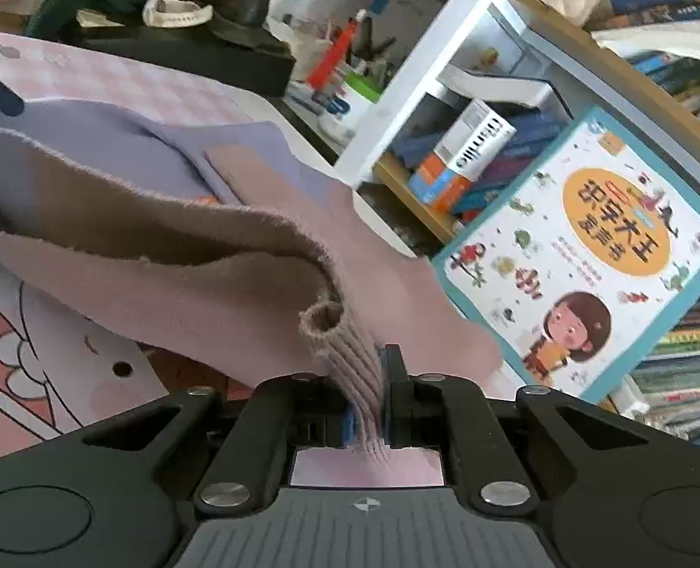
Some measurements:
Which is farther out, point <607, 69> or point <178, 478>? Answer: Comparing point <607, 69> with point <178, 478>, the object at greater depth is point <607, 69>.
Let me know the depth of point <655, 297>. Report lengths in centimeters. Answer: Point <655, 297> is at a depth of 42.6 centimetres.
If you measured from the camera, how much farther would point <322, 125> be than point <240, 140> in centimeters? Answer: With point <240, 140> set to zero depth, point <322, 125> sits at 24.8 centimetres.
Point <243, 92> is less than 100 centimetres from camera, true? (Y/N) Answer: Y
